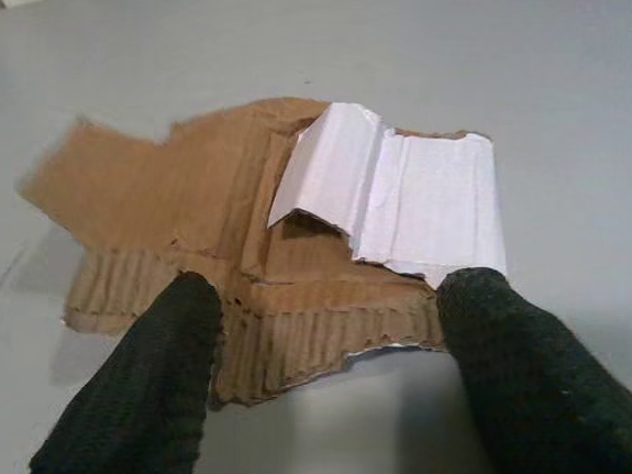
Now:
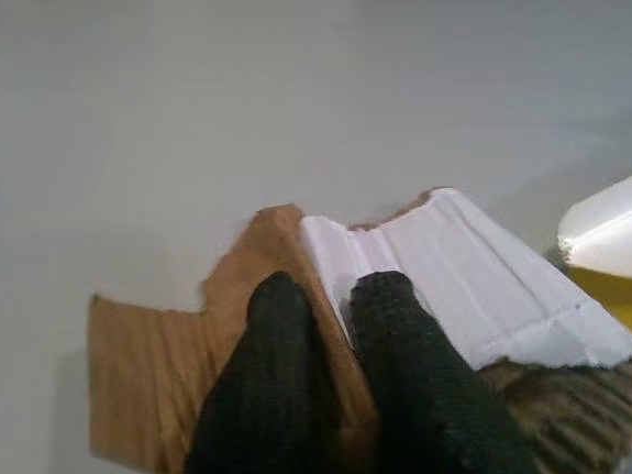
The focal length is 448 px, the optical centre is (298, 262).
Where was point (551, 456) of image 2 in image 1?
on the gripper
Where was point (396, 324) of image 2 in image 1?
on the gripper
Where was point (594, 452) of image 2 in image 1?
on the gripper
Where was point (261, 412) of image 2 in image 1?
on the gripper
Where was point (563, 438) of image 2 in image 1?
on the gripper
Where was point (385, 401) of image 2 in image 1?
on the gripper
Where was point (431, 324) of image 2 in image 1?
on the gripper
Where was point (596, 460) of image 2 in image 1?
on the gripper
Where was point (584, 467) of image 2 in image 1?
on the gripper
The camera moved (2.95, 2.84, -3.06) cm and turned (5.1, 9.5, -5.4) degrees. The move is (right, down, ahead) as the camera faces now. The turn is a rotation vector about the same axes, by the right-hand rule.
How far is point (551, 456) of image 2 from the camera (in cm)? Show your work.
In image 1: it moves with the camera, so can't triangulate
Depth by eye ~ 7.3 cm
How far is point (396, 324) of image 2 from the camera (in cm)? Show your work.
In image 1: it moves with the camera, so can't triangulate
Depth by eye ~ 7.7 cm
